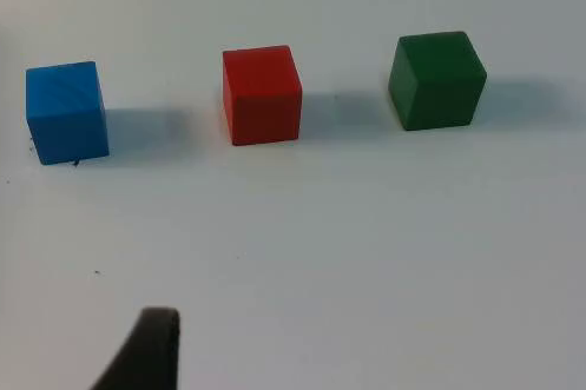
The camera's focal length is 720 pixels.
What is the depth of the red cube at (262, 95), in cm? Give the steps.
Real size ≈ 6.6 cm
Opposite edges: (258, 49), (267, 141)
Apparent size = sqrt((267 - 258)^2 + (141 - 49)^2) = 92 px
Depth = focal length * real size / apparent size = 720 * 6.6 / 92 = 51.7 cm
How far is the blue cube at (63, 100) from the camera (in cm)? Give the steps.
Real size ≈ 6.7 cm
Opposite edges: (59, 66), (71, 161)
Apparent size = sqrt((71 - 59)^2 + (161 - 66)^2) = 96 px
Depth = focal length * real size / apparent size = 720 * 6.7 / 96 = 50.2 cm
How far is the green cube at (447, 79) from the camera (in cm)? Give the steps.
Real size ≈ 7.1 cm
Opposite edges: (390, 85), (486, 76)
Apparent size = sqrt((486 - 390)^2 + (85 - 76)^2) = 96 px
Depth = focal length * real size / apparent size = 720 * 7.1 / 96 = 53.2 cm
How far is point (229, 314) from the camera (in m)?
0.429
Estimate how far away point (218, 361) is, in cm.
41.0
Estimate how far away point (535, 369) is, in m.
0.399
